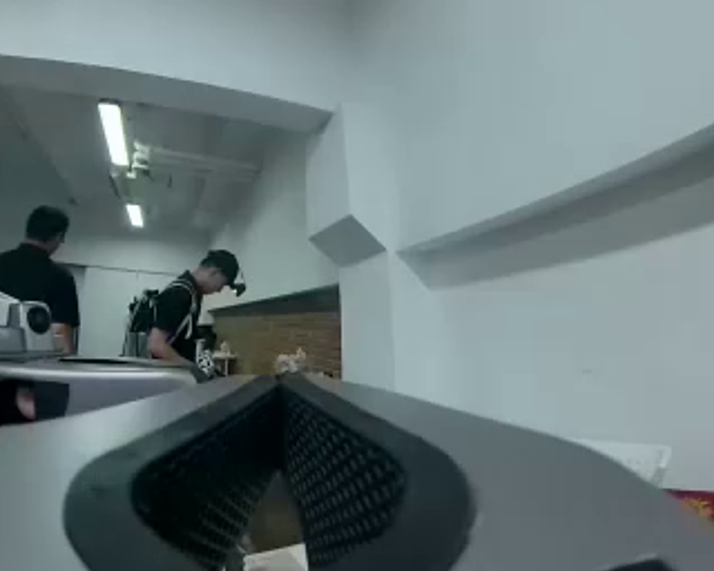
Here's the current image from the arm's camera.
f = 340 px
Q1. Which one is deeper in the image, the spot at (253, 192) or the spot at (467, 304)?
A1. spot at (253, 192)

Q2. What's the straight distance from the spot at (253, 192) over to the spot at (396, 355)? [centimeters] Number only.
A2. 248

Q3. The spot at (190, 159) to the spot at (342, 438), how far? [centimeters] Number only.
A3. 344

